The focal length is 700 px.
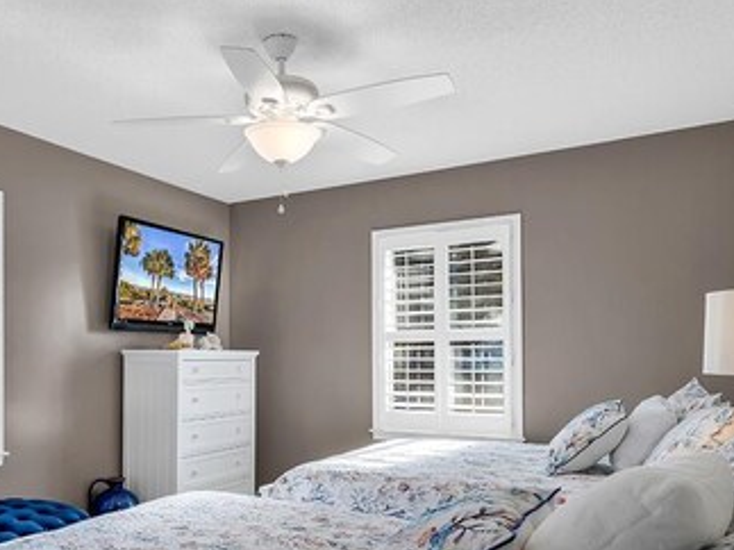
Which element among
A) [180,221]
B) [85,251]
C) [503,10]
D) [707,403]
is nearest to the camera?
[503,10]

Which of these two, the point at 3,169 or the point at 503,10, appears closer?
the point at 503,10

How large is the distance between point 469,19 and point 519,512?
2.22 m

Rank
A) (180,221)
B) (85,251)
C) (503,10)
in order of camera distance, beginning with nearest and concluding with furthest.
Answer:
(503,10) → (85,251) → (180,221)

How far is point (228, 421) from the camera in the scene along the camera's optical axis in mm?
4855

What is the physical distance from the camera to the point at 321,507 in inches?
97.6

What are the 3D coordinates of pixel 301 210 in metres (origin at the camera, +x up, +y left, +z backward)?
(0.49, 0.54, -5.54)

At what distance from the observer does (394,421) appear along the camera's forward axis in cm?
510

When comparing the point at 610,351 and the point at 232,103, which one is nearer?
the point at 232,103

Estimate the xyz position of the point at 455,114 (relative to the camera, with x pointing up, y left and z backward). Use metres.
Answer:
(0.83, -0.43, -4.02)

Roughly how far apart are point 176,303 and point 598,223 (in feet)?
9.24

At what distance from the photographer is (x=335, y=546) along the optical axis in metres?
1.97

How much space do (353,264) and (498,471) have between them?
2.27 meters

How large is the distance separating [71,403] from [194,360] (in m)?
0.84

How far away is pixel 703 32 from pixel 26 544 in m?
3.21

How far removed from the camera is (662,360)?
4473 mm

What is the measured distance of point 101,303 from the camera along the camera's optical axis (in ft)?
14.4

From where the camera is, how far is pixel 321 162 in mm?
4799

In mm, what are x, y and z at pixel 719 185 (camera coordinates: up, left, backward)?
(471, -1921, -4468)

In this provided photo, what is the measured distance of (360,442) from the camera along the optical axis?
5.18 metres

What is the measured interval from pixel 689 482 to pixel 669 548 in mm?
100

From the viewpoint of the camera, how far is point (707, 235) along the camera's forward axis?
447cm

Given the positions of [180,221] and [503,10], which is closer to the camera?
[503,10]
